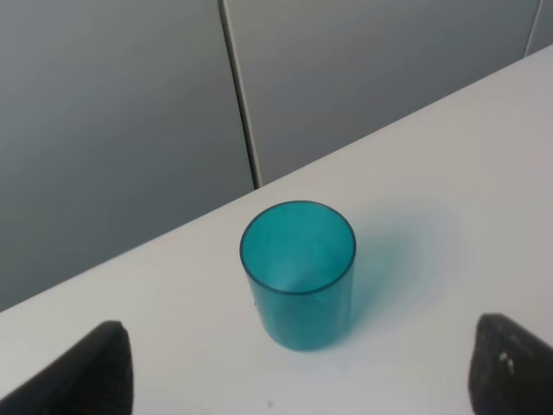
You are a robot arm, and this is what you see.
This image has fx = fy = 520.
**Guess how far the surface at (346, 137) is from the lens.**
70.8 centimetres

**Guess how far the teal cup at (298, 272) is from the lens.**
37.5 centimetres

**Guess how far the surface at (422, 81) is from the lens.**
69.8 centimetres

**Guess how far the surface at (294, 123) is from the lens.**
64.7 centimetres

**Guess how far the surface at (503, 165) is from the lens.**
45.4 centimetres

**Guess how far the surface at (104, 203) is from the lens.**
58.4 centimetres

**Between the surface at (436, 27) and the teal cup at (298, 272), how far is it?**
41.1 centimetres

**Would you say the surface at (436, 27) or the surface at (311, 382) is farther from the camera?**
the surface at (436, 27)

